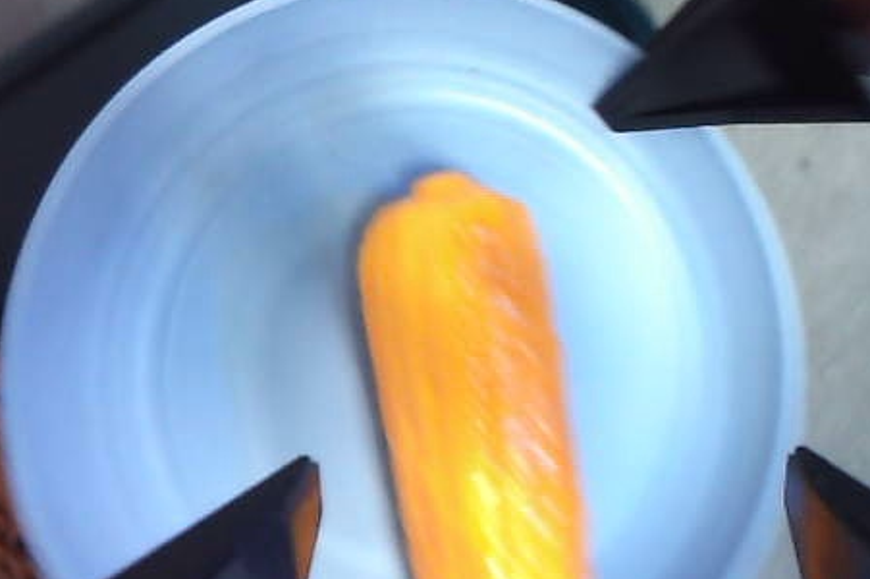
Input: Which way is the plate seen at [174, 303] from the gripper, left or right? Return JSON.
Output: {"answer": "left"}
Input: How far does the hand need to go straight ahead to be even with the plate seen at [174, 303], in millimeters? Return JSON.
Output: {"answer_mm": 120}
